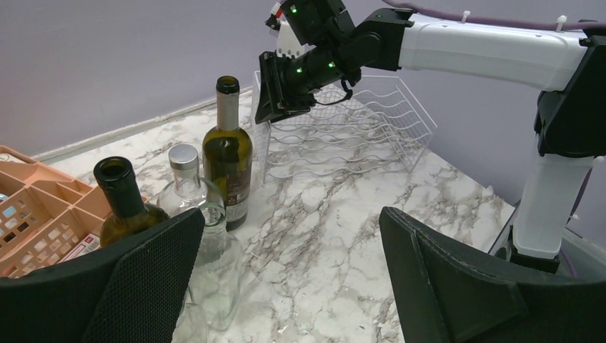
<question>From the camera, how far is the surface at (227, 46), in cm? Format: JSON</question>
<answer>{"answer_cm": 76.9}</answer>
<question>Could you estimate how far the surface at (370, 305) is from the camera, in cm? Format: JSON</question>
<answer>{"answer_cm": 52.3}</answer>
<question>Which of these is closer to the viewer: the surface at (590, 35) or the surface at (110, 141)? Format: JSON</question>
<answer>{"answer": "surface at (590, 35)"}</answer>
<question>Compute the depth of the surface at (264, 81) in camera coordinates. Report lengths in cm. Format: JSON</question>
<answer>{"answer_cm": 49.8}</answer>
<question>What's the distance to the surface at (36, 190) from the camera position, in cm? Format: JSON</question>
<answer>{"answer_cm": 46.0}</answer>
